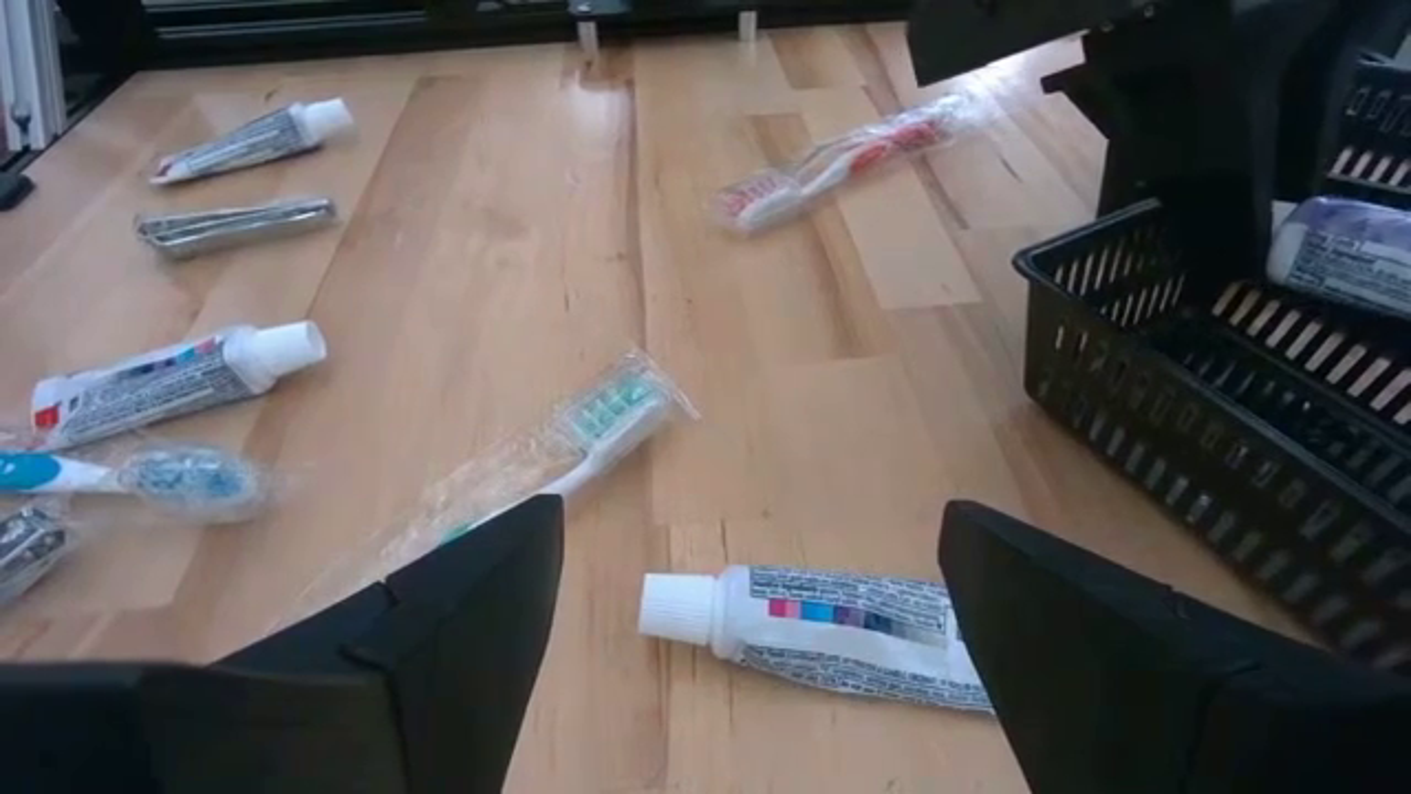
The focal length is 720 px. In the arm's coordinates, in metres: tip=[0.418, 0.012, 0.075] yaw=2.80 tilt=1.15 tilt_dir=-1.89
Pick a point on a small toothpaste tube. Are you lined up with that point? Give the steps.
Small toothpaste tube: pixel (819, 631)
Going straight down, the gripper lands at: (758, 741)
Offset right in the picture ≈ 0.015 m
Offset up in the picture ≈ 0.019 m
Picture right, in the arm's axes = (cos(yaw), sin(yaw)) = (cos(2.80), sin(2.80)) = (-0.942, 0.335)
Picture up, in the arm's axes = (-sin(yaw), cos(yaw)) = (-0.335, -0.942)
Move = offset right · picture right + offset up · picture up = 0.015 · (-0.942, 0.335) + 0.019 · (-0.335, -0.942) = (-0.020, -0.013) m
Target = tip + move = (0.418, 0.012) + (-0.020, -0.013) = (0.398, -0.001) m
Length of the move = √((-0.020)² + (-0.013)²) = 0.024 m
Lined up (within 0.02 m)? 0.024 ≥ 0.02, so no
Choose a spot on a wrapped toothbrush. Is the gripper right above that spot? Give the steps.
Wrapped toothbrush: pixel (552, 451)
Going straight down, the gripper lands at: (758, 741)
Offset right in the picture ≈ -0.060 m
Offset up in the picture ≈ 0.086 m
Picture right, in the arm's axes = (cos(yaw), sin(yaw)) = (cos(2.80), sin(2.80)) = (-0.942, 0.335)
Picture up, in the arm's axes = (-sin(yaw), cos(yaw)) = (-0.335, -0.942)
Move = offset right · picture right + offset up · picture up = -0.060 · (-0.942, 0.335) + 0.086 · (-0.335, -0.942) = (0.028, -0.101) m
Target = tip + move = (0.418, 0.012) + (0.028, -0.101) = (0.446, -0.089) m
Length of the move = √(0.028² + (-0.101)²) = 0.105 m
Lined up (within 0.02 m)? 0.105 ≥ 0.02, so no
